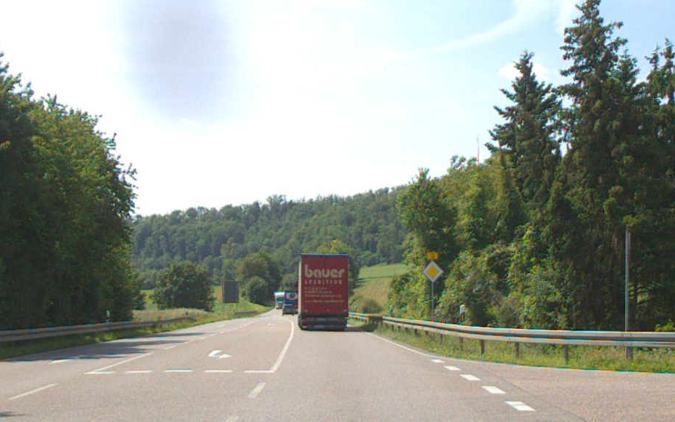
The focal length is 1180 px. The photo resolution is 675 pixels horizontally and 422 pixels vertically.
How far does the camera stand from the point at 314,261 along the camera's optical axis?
205 feet

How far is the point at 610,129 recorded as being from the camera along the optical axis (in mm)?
42120

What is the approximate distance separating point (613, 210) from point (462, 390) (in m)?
22.9

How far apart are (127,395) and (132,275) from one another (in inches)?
2358

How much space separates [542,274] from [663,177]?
614cm

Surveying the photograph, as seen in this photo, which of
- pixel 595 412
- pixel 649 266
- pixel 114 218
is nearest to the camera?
pixel 595 412

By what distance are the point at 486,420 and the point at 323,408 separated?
242 cm

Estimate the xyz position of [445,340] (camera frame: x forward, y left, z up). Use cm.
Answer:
(3323, -307, -349)

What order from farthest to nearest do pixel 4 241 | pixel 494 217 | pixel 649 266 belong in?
1. pixel 494 217
2. pixel 4 241
3. pixel 649 266

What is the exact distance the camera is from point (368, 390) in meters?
18.8

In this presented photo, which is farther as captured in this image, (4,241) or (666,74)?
(666,74)

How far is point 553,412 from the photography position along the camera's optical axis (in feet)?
51.3

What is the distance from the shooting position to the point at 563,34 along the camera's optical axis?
144 feet

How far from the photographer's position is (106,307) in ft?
200

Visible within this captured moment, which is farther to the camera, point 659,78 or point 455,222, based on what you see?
point 455,222

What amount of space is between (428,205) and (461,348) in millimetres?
36665

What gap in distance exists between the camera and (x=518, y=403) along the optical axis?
16.8 metres

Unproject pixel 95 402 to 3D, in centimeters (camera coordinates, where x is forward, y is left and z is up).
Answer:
(1665, 338, -256)

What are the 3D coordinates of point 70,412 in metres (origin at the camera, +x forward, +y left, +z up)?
(15.32, 3.44, -2.47)

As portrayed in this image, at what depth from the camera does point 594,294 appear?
4243 centimetres

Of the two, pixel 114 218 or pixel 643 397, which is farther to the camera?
pixel 114 218

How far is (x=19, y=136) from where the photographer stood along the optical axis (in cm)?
3967

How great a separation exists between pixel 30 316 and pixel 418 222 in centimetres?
2792
